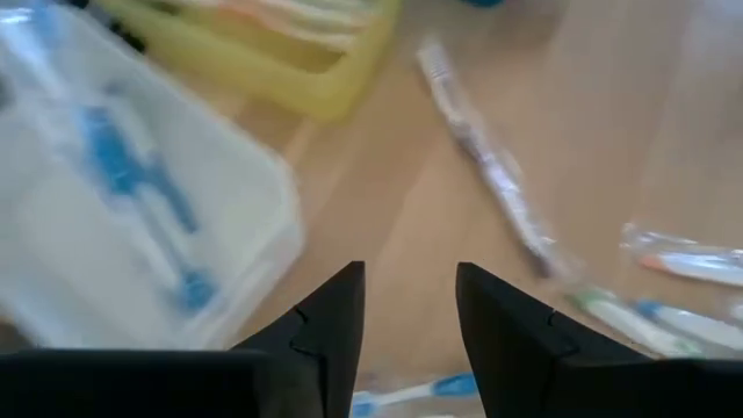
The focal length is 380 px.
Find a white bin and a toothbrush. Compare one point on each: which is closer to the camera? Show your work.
White bin: pixel (81, 301), depth ≈ 23.6 cm
Toothbrush: pixel (457, 110), depth ≈ 27.0 cm
Depths: 23.6 < 27.0
Closer to the camera: white bin
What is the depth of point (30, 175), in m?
0.254
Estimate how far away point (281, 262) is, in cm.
21.7
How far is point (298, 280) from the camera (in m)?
0.241
